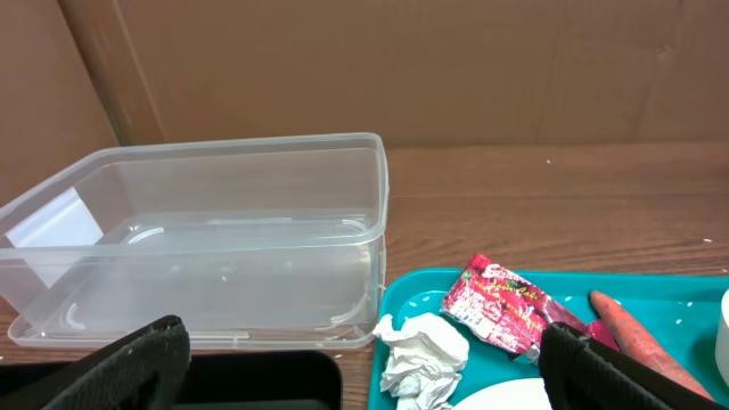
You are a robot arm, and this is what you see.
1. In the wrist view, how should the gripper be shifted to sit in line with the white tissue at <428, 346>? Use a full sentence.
Aiming the tool tip at the white tissue at <428, 346> without moving forward requires 0.043 meters right and 0.120 meters down.
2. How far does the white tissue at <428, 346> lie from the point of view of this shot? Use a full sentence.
Looking through the camera, the white tissue at <428, 346> is about 0.245 meters away.
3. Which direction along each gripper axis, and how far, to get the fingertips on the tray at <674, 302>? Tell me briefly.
You'd move 0.256 meters right, 0.132 meters down and 0.166 meters forward.
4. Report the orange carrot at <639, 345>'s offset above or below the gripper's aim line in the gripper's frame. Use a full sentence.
The up/down move of the end effector in its own frame that lines it up with the orange carrot at <639, 345> is 0.122 meters down.
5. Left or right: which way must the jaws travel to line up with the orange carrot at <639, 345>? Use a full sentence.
In the photo, the orange carrot at <639, 345> is found to the right of the gripper.
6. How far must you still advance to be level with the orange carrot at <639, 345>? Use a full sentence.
The gripper's remaining advance to be level with the orange carrot at <639, 345> is 0.111 meters.
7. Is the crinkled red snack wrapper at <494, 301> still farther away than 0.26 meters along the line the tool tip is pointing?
Nope.
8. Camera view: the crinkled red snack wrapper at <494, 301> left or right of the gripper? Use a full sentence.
The side of the gripper that the crinkled red snack wrapper at <494, 301> is on is the right.
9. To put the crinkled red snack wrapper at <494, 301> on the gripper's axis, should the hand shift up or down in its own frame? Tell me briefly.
It's down.
